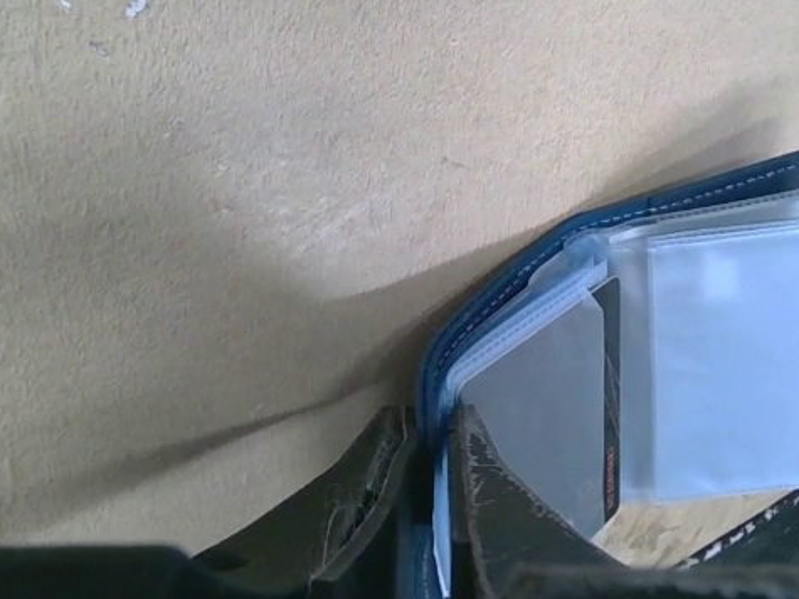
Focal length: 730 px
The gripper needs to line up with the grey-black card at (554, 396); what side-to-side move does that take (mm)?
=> 28 mm right, roughly.
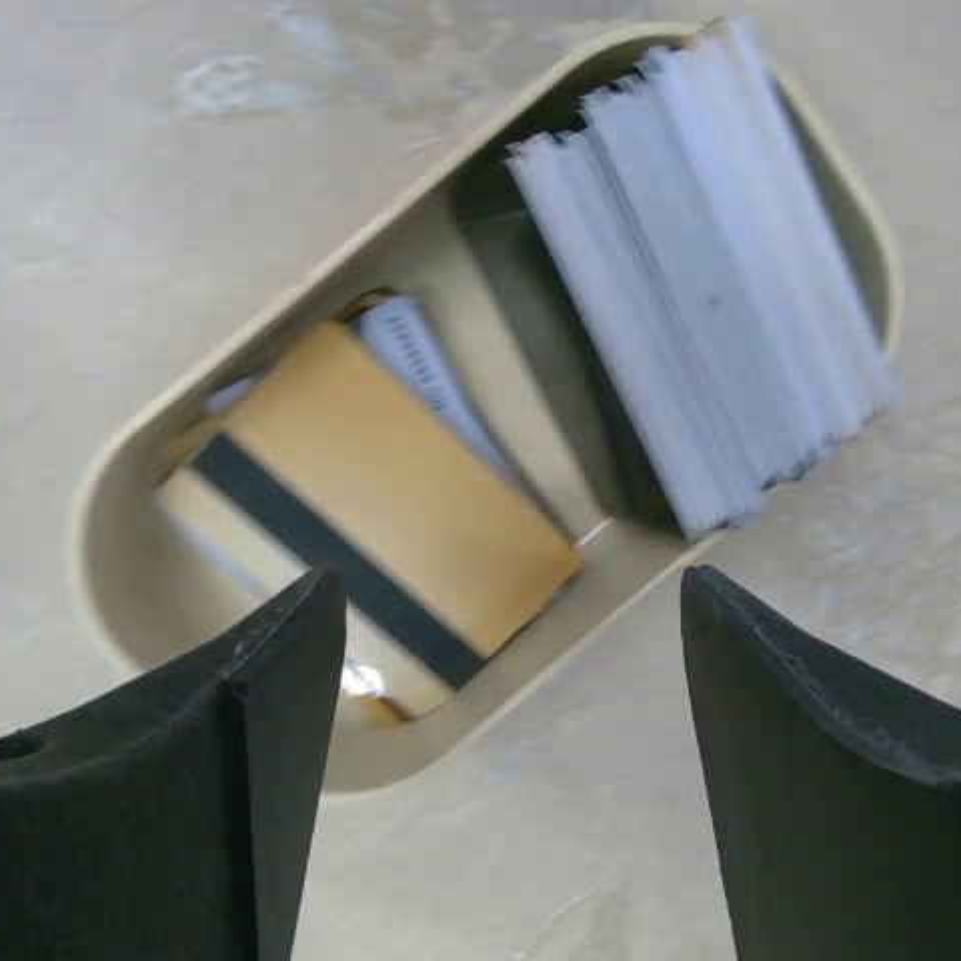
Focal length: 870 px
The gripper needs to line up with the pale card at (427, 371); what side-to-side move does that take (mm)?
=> 21 mm left, roughly.
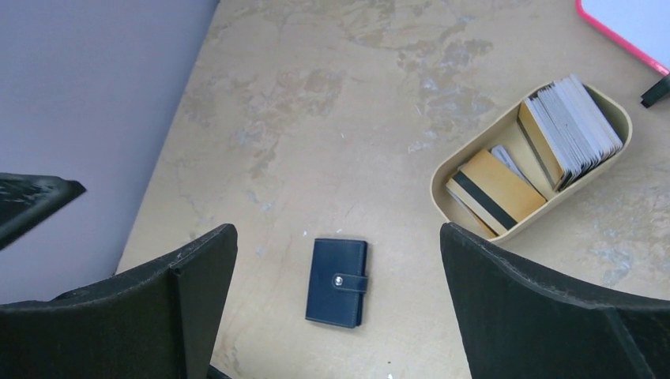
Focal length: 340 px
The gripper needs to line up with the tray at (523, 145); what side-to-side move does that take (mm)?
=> 205 mm right, roughly.
